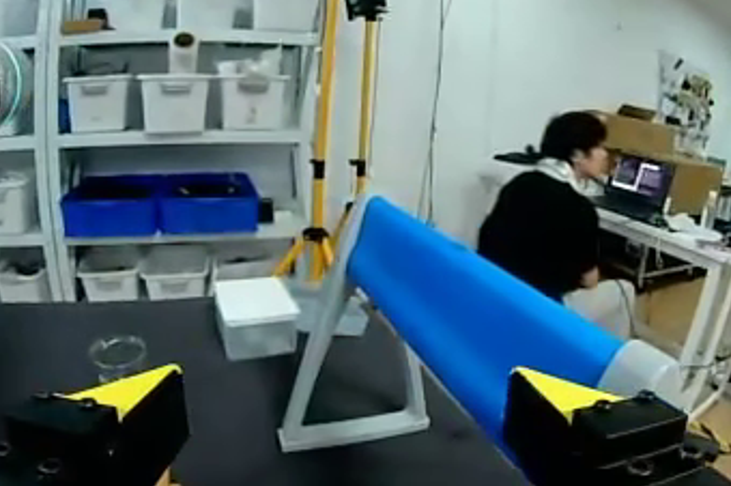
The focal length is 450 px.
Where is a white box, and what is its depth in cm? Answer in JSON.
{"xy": [256, 312], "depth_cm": 59.0}
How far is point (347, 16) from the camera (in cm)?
210.0
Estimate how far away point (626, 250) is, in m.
2.830
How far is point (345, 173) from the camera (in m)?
2.501
